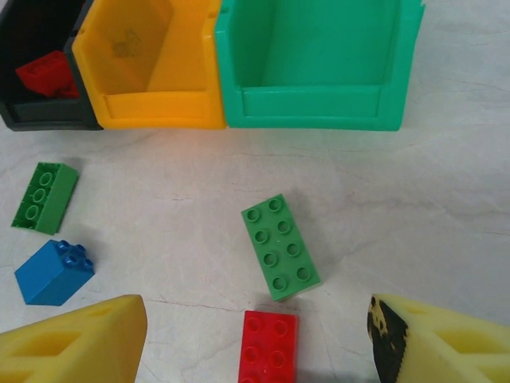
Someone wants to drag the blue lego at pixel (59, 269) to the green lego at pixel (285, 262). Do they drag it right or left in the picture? right
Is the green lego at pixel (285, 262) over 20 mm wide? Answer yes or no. yes
